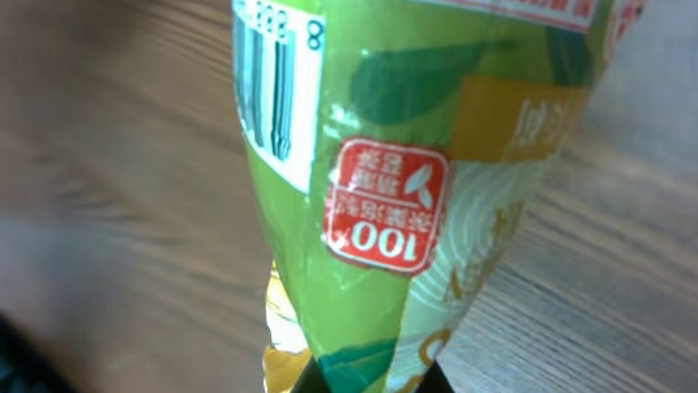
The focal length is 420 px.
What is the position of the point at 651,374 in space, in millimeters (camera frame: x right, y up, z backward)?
(132, -77, -178)

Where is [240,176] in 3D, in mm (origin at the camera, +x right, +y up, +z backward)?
(-70, 13, -281)

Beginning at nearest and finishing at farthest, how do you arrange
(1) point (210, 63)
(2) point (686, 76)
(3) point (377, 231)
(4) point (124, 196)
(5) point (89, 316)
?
(3) point (377, 231)
(2) point (686, 76)
(1) point (210, 63)
(4) point (124, 196)
(5) point (89, 316)

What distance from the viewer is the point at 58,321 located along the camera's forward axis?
0.425m

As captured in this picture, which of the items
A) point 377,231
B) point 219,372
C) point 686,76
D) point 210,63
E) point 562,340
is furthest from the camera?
point 219,372

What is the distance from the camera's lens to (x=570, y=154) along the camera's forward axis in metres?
0.182

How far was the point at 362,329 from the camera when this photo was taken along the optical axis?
6.5 centimetres

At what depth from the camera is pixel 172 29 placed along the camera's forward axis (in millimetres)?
294

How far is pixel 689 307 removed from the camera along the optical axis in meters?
0.168

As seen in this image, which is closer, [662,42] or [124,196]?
[662,42]

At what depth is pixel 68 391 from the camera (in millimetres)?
418

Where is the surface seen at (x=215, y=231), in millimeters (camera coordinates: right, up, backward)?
(-92, -24, -300)

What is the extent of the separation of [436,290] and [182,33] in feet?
0.943

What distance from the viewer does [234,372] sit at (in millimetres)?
310

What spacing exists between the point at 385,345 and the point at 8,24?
49.3cm

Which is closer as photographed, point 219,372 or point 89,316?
point 219,372

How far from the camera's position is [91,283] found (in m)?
0.387

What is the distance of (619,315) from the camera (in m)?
0.181

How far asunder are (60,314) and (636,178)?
1.585 feet

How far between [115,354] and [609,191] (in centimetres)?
40.2

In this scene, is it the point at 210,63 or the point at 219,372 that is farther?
the point at 219,372

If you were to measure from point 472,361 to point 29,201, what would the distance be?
0.432 meters

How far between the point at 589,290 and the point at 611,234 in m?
0.028
